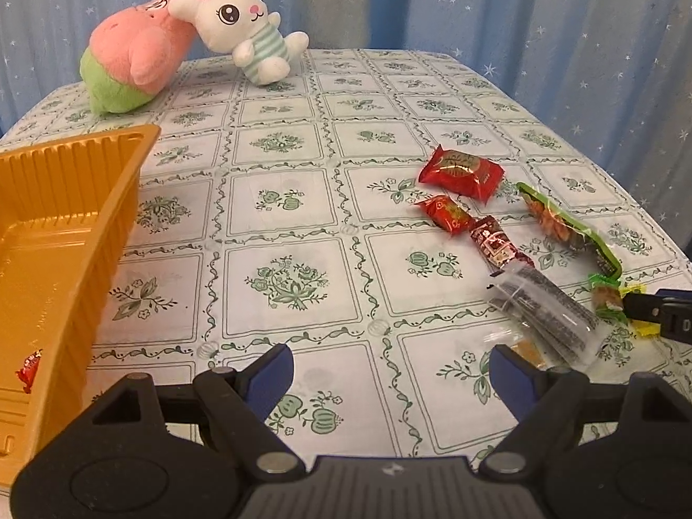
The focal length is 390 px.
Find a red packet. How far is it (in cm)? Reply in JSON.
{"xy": [462, 173], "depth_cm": 32.2}
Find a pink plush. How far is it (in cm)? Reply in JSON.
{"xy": [136, 50], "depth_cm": 32.7}
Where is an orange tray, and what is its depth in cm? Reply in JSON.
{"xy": [61, 204], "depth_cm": 25.0}
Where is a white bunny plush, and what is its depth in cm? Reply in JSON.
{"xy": [232, 19], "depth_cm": 39.1}
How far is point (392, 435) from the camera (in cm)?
18.0
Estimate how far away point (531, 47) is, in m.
0.73
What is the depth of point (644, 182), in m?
1.01
